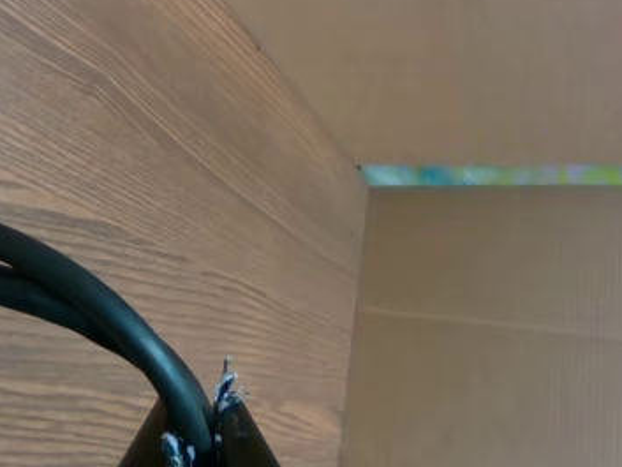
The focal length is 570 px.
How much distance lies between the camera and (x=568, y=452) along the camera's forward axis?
804 mm

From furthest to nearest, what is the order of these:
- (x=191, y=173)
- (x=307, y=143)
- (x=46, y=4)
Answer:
1. (x=307, y=143)
2. (x=191, y=173)
3. (x=46, y=4)

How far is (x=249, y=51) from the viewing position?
1.994ft

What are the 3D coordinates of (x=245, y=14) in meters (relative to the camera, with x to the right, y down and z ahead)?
(-0.068, -0.224, 0.579)

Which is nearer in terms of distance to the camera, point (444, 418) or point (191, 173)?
point (191, 173)

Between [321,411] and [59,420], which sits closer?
[59,420]

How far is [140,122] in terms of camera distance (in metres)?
0.443

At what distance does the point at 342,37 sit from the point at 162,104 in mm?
230

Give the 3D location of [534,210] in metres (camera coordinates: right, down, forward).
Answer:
(0.320, -0.034, 0.903)

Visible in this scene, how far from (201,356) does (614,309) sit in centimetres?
58.0

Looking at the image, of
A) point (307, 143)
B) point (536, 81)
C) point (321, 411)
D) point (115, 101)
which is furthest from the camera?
point (321, 411)

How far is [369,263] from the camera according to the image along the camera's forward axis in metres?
0.959

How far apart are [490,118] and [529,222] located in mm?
215

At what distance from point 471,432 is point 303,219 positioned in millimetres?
382

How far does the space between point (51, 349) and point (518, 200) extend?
0.741 meters

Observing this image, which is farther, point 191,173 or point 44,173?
point 191,173

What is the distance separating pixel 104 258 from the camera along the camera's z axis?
409 mm

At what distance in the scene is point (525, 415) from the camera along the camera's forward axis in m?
0.829

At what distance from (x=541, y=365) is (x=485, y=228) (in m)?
0.209

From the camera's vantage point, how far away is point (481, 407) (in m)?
0.848

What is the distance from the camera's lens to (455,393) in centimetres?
86.3

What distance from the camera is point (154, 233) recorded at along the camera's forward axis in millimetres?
464

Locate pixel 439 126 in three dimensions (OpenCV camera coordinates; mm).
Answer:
(163, -141, 785)
